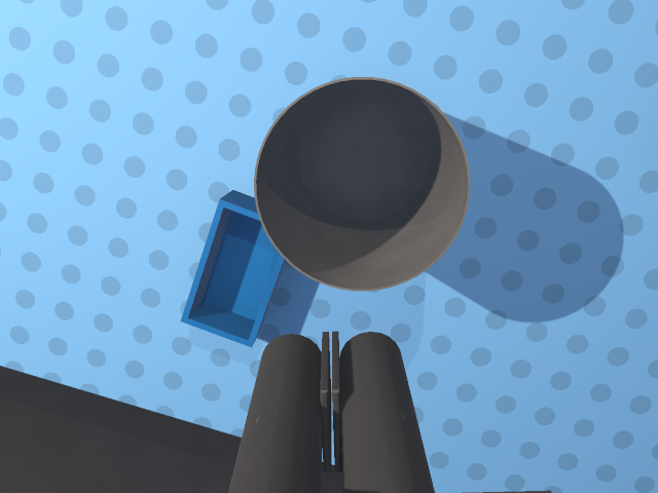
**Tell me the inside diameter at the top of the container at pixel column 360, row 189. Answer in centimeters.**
About 12.9 cm.

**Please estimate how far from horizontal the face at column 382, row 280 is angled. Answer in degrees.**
About 90°.

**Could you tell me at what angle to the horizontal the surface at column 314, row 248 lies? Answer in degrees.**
About 90°.

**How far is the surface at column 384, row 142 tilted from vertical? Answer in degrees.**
About 90°.

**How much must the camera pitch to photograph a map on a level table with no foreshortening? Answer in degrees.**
About 15°.

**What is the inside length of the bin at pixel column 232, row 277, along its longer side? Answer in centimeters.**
About 11.6 cm.

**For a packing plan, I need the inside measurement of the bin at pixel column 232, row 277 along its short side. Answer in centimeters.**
About 6.1 cm.

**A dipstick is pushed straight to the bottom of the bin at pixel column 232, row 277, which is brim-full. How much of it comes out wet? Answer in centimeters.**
About 4.7 cm.

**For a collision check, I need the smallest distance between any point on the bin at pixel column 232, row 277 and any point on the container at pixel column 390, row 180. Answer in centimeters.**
About 1.9 cm.

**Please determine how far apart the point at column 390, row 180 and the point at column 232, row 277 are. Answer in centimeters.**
About 18.7 cm.

